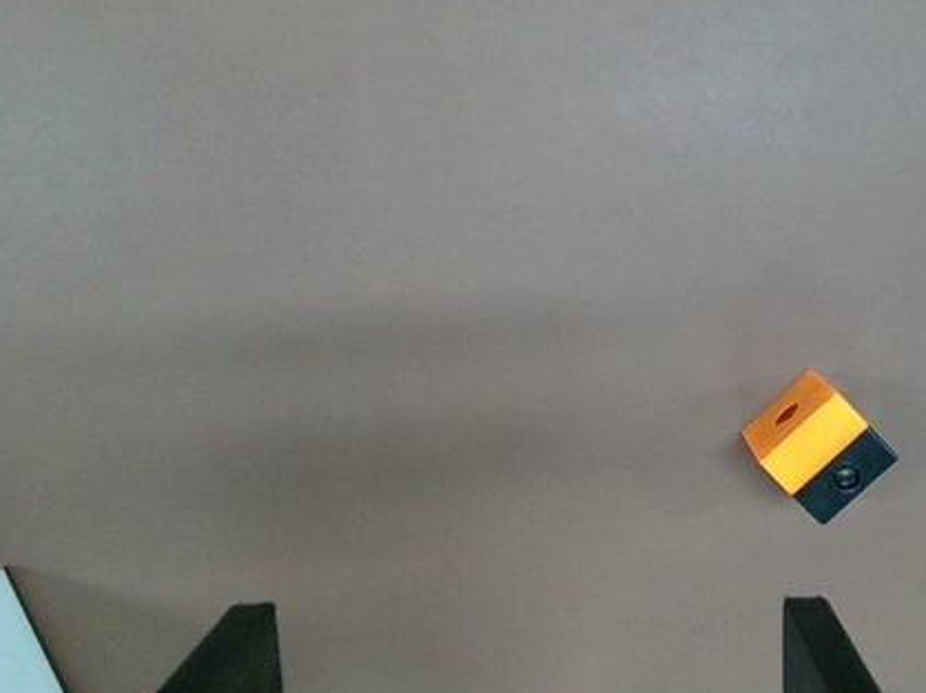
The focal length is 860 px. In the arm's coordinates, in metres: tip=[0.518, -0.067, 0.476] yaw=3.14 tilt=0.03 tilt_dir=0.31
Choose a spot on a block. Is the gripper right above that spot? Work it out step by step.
Block: pixel (811, 439)
Going straight down, the gripper lands at: (587, 299)
Offset right in the picture ≈ 0.150 m
Offset up in the picture ≈ -0.086 m
Picture right, in the arm's axes = (cos(yaw), sin(yaw)) = (cos(3.14), sin(3.14)) = (-1.000, 0.002)
Picture up, in the arm's axes = (-sin(yaw), cos(yaw)) = (-0.002, -1.000)
Move = offset right × picture right + offset up × picture up = 0.150 × (-1.000, 0.002) + (-0.086) × (-0.002, -1.000) = (-0.150, 0.086) m
Target = tip + move = (0.518, -0.067) + (-0.150, 0.086) = (0.368, 0.019) m
Distance to move = √((-0.150)² + 0.086²) = 0.173 m
Lined up (within 0.02 m)? 0.173 ≥ 0.02, so no
